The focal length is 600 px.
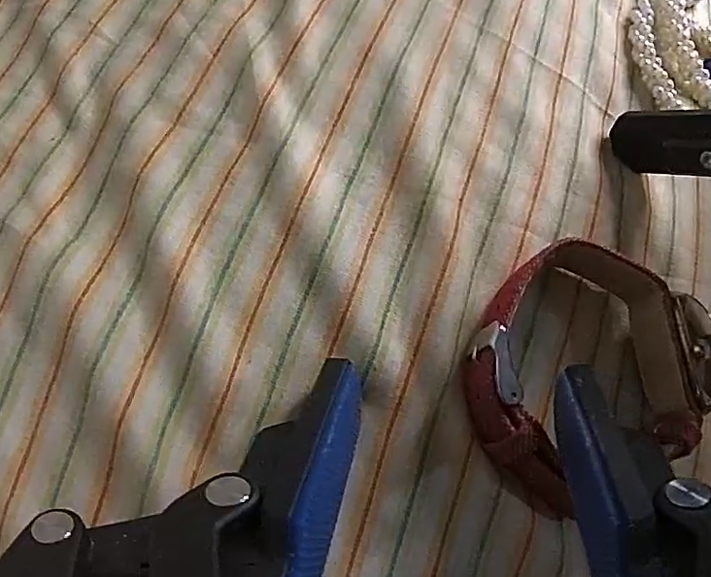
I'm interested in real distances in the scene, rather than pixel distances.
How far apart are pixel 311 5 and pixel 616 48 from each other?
102mm

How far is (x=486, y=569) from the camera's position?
0.391 feet

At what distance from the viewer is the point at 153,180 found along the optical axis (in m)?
0.131

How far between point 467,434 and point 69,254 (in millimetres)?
96

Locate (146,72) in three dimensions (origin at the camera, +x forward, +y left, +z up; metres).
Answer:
(0.139, 0.055, 0.052)

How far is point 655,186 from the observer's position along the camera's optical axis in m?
0.159

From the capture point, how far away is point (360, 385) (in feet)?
0.407

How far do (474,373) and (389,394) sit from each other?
0.019 metres

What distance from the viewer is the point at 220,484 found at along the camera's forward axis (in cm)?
8.4

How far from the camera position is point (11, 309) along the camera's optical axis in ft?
0.381

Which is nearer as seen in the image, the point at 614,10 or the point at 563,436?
the point at 563,436

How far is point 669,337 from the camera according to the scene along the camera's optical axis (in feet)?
0.420

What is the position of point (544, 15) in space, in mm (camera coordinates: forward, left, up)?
(172, -59, 88)

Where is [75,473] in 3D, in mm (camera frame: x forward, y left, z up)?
(109, 58, -38)

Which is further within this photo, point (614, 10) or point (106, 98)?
point (614, 10)

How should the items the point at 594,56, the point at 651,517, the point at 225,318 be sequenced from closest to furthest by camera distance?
the point at 651,517, the point at 225,318, the point at 594,56

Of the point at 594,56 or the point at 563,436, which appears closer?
the point at 563,436

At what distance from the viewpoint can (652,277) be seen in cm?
13.0

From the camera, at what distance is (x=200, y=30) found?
14.5 centimetres

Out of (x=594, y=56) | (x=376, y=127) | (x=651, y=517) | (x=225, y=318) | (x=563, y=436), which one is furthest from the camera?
(x=594, y=56)

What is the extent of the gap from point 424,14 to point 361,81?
0.112 ft

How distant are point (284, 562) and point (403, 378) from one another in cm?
6.2
